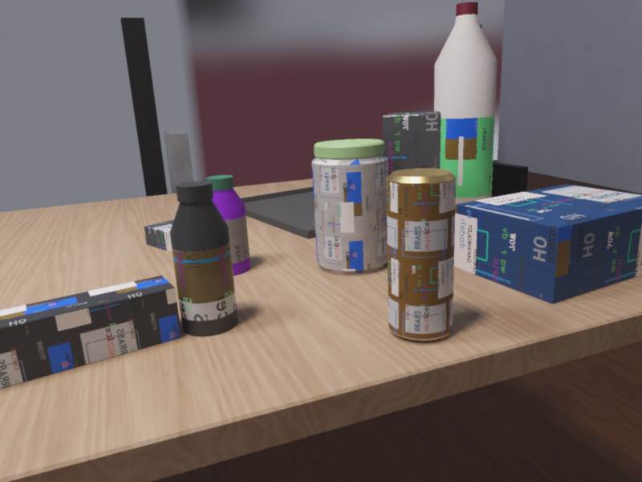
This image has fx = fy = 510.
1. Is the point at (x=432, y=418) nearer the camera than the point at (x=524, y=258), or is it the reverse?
the point at (x=524, y=258)
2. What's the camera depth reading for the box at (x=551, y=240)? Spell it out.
four hundred fifty-five millimetres
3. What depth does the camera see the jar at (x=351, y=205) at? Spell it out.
five hundred forty-four millimetres
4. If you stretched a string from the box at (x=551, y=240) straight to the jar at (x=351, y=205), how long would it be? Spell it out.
two hundred millimetres
